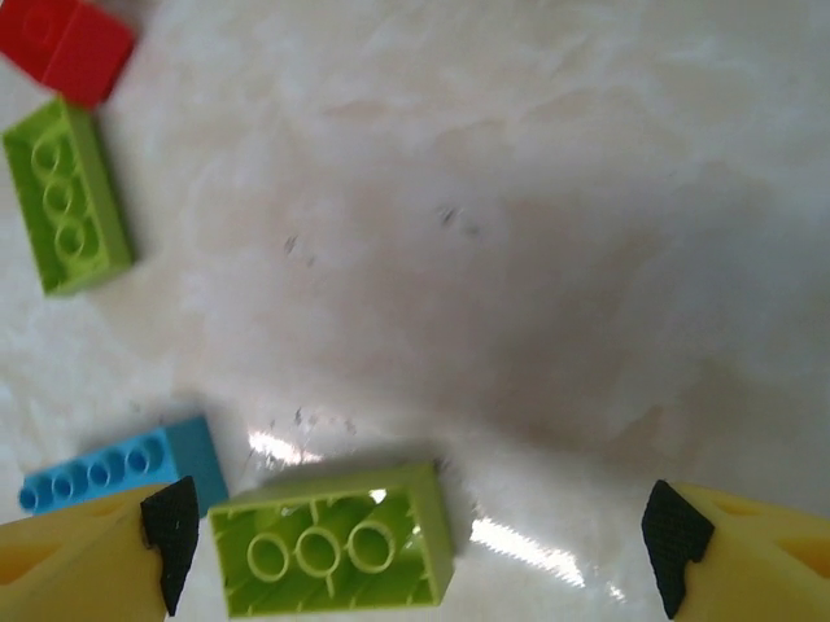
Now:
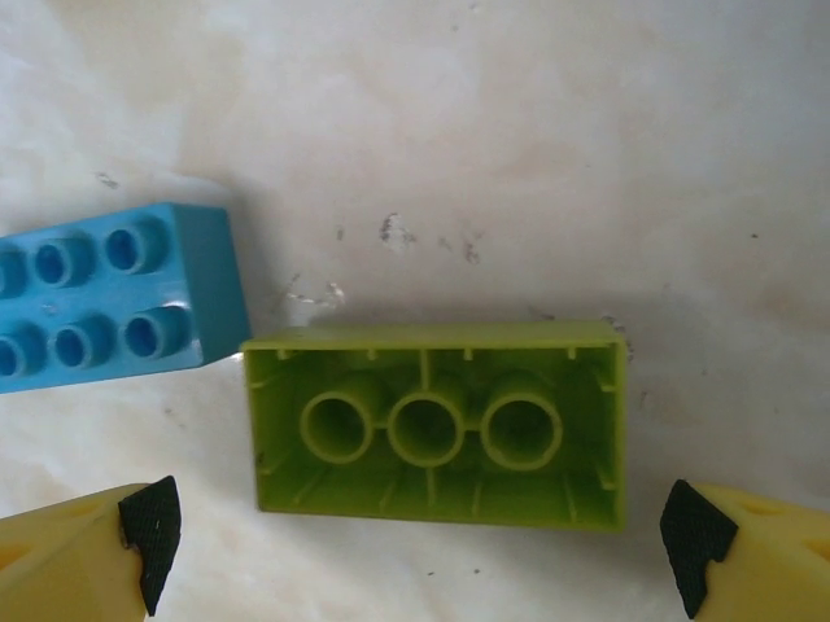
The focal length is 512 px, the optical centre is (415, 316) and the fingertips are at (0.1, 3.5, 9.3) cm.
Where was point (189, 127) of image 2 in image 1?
[178, 369]
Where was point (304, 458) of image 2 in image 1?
[258, 579]
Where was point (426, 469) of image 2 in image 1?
[325, 578]
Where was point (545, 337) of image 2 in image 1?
[369, 486]
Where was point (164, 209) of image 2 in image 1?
[160, 430]
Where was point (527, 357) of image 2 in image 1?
[365, 499]
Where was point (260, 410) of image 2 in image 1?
[222, 551]
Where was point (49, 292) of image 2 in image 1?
[100, 489]
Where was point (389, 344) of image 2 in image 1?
[291, 500]
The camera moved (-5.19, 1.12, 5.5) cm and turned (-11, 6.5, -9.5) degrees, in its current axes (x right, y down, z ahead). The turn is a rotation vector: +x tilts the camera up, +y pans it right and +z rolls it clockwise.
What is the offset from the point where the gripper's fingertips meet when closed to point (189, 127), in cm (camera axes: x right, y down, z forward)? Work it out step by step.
Same point in image 1: (178, 369)
Lens distortion: small
Without the rotation = (178, 369) rotated by (11, -6.5, 9.5) degrees = (104, 223)
Shift in y = 223 - 127 = 96 px
Pixels from centre = 223 - 316 = -93 px
Depth = (focal length * move down - pixels from centre * move ahead) / shift = (512 * 1.12 - (-93) * 5.5) / 96 = (573.44 - (-511.5)) / 96 = 1084.94 / 96 = 11.3 cm
Right of the camera = (x - centre x) * depth / focal length = (189 - 415) * 11.3 / 512 = -5.0 cm
Down from the camera = (y - centre y) * depth / focal length = (127 - 316) * 11.3 / 512 = -4.2 cm
From the fingertips = (right, down, depth) - fingertips = (-5.0, -4.2, 11.3) - (0.1, 3.5, 9.3) = (-5.1, -7.7, 2.0) cm
Between the fingers? no
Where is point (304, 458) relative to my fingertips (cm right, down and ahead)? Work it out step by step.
Same point in image 1: (258, 579)
Lens distortion: small
Without the rotation = (258, 579) rotated by (11, -6.5, 9.5) degrees = (173, 441)
Shift in x = 173 - 304 = -131 px
Pixels from centre = 173 - 415 = -242 px
Depth = (focal length * move right - pixels from centre * move ahead) / shift = (512 * (-5.19) - (-242) * 5.5) / (-131) = (-2657.28 - (-1331)) / (-131) = -1326.28 / (-131) = 10.1 cm
Right of the camera = (x - centre x) * depth / focal length = (304 - 415) * 10.1 / 512 = -2.2 cm
Down from the camera = (y - centre y) * depth / focal length = (458 - 316) * 10.1 / 512 = 2.8 cm
From the fingertips = (right, down, depth) - fingertips = (-2.2, 2.8, 10.1) - (0.1, 3.5, 9.3) = (-2.3, -0.7, 0.8) cm
Between the fingers? maybe
